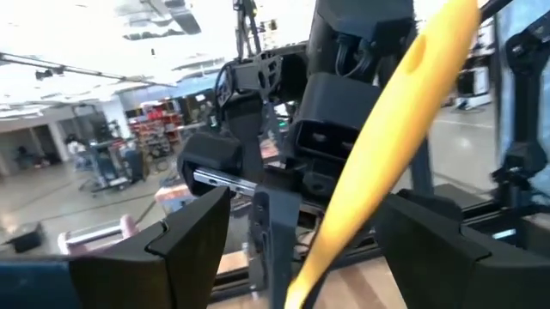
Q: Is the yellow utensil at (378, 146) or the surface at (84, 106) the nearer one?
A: The yellow utensil at (378, 146)
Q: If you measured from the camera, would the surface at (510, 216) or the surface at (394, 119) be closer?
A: The surface at (394, 119)
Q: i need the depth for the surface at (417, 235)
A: 7.6 centimetres
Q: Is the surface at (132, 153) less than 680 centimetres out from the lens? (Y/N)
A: Y
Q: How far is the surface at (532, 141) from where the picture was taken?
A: 62.7 centimetres
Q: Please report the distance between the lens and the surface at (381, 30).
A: 17.9 centimetres
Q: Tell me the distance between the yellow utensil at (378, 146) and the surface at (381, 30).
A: 13.5 centimetres
